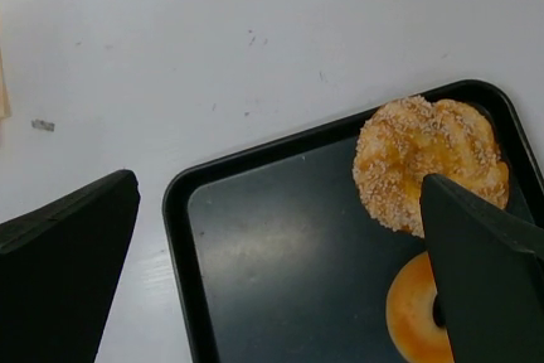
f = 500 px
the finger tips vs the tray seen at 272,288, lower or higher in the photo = Higher.
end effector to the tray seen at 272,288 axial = 9.7 cm.
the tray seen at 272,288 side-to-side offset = Left by 1.7 cm.
